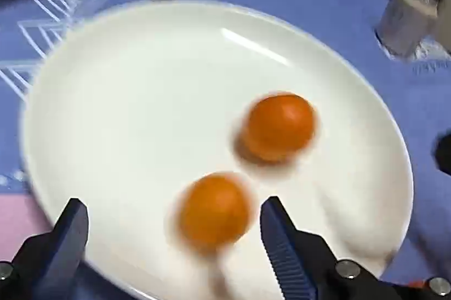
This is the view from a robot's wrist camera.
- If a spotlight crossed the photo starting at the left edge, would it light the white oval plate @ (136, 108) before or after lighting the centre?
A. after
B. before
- B. before
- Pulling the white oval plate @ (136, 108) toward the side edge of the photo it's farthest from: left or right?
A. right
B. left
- A. right
